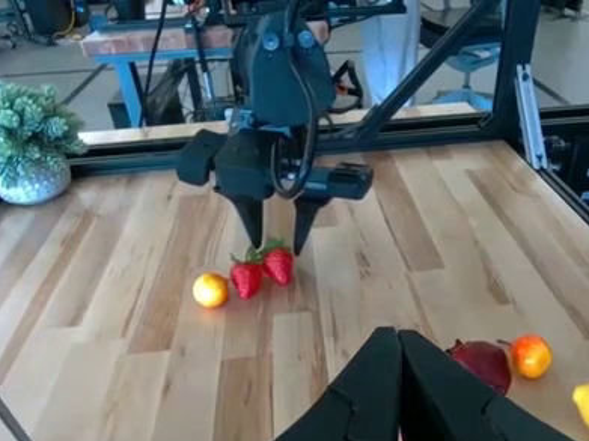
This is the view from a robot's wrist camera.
To bring the tool in line with the strawberries at x=282, y=267, nudge it left.
The left/right gap between the gripper fingers and the small orange fruit at x=211, y=289 measures 5.6 in left.
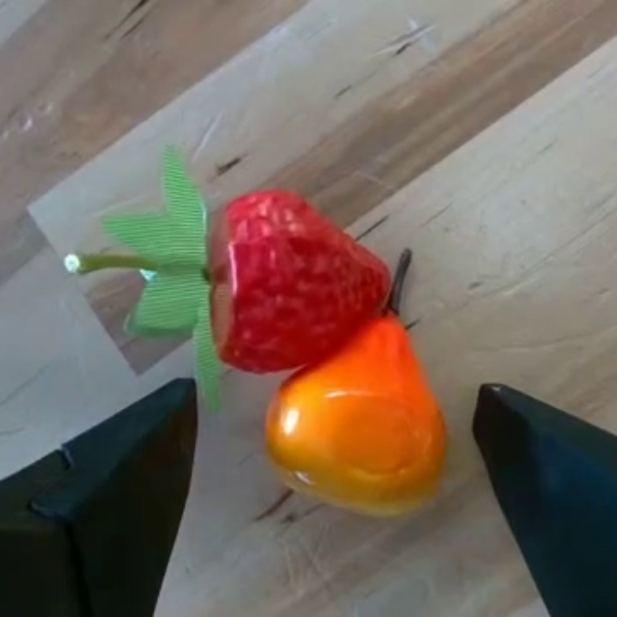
The left/right gap between the gripper fingers and the red strawberry measures 0.3 in left.
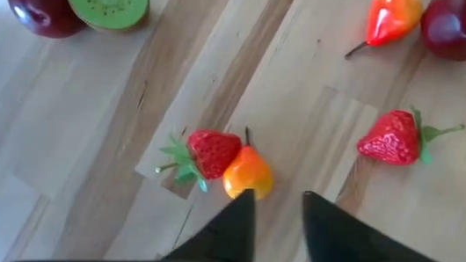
The left/right gap between the gripper fingers and the small orange fruit at x=248, y=175 measures 0.5 in left.
